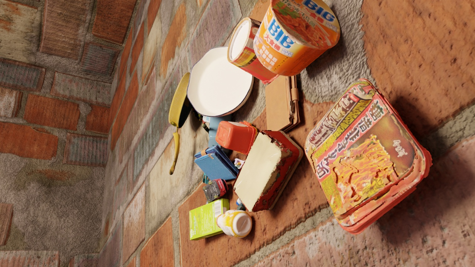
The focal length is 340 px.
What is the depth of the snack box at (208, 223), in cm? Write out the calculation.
Opposite edges: (228, 199), (190, 239)
Actual size ≈ 15.4 cm
Size in pixels = √((228 − 190)² + (239 − 199)²) = 55 px
Distance = focal length × actual size ÷ size in pixels = 340 × 15.4 ÷ 55 = 95.2 cm
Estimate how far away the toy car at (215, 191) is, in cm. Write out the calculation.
Opposite edges: (204, 194), (227, 184)
Actual size ≈ 6.7 cm
Size in pixels = √((227 − 204)² + (194 − 184)²) = 25 px
Distance = focal length × actual size ÷ size in pixels = 340 × 6.7 ÷ 25 = 91.1 cm
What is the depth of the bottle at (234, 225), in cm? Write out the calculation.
Opposite edges: (216, 223), (252, 223)
Actual size ≈ 8.6 cm
Size in pixels = 252 − 216 = 36 px
Distance = focal length × actual size ÷ size in pixels = 340 × 8.6 ÷ 36 = 81.2 cm
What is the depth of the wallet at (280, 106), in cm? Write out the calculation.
Opposite edges: (281, 75), (283, 131)
Actual size ≈ 12.3 cm
Size in pixels = √((283 − 281)² + (131 − 75)²) = 56 px
Distance = focal length × actual size ÷ size in pixels = 340 × 12.3 ÷ 56 = 74.7 cm
